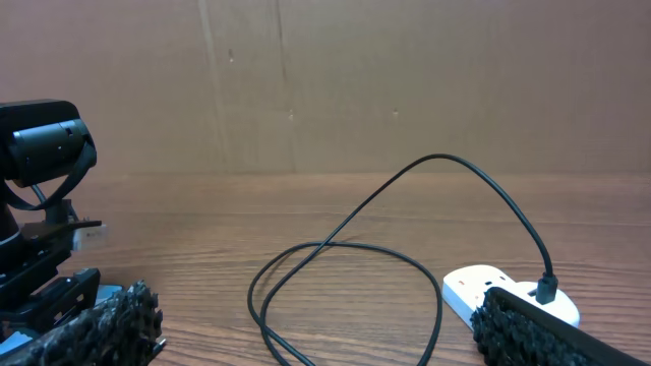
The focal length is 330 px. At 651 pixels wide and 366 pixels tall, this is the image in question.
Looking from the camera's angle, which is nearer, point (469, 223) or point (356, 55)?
point (469, 223)

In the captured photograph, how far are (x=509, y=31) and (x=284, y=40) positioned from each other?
1.159 ft

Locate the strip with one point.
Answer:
(478, 290)

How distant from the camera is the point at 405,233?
0.438 m

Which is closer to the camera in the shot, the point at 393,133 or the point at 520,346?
the point at 520,346

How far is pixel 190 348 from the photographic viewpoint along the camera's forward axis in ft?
0.993

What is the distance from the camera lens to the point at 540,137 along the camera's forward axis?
55.0 centimetres

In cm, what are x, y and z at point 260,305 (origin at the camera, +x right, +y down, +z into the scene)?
(-6.4, 12.9, 34.4)

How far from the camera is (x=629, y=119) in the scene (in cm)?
51.6

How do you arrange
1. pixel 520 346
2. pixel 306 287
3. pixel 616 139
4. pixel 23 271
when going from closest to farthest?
pixel 520 346
pixel 23 271
pixel 306 287
pixel 616 139

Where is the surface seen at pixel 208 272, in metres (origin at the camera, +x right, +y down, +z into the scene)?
(-0.138, 0.110, 0.398)

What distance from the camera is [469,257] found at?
1.258 ft

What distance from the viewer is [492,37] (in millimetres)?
503

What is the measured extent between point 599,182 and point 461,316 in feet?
1.314

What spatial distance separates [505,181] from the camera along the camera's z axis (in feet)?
1.803

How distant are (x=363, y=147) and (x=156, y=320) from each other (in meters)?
0.542

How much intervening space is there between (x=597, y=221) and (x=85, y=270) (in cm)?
58.9

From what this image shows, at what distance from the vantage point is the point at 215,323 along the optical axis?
32.6 centimetres
